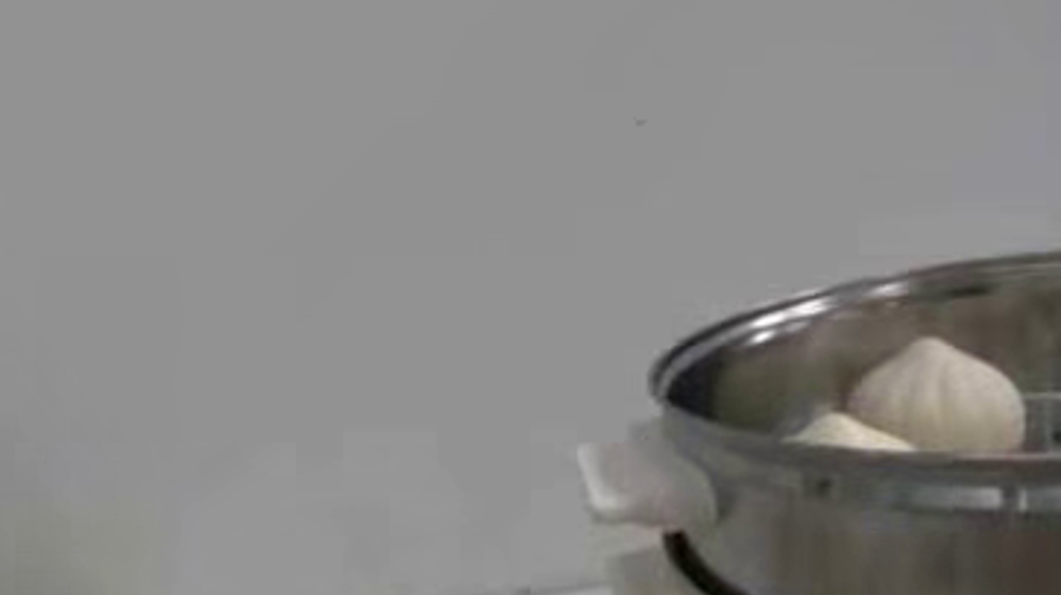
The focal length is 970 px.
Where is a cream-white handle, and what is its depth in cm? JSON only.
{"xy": [646, 490], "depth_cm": 37.2}
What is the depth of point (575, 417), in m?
0.710
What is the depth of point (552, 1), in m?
0.635
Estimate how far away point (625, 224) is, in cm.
67.3
